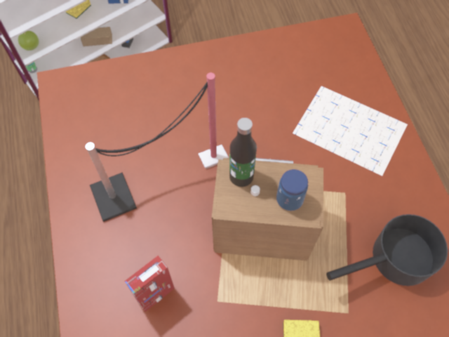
Question: Measure longest side of the sheet of paper near column 351, row 130.
a: 0.638 m b: 0.294 m c: 1.383 m
Answer: b

Question: The jar near column 292, row 189 and the sheet of paper near column 351, row 130: which one is nearer to the camera?
a: the sheet of paper b: the jar
Answer: b

Question: Not the length, the width: how wide is the jar near column 292, row 189?
a: 0.043 m b: 0.020 m c: 0.029 m d: 0.062 m
Answer: d

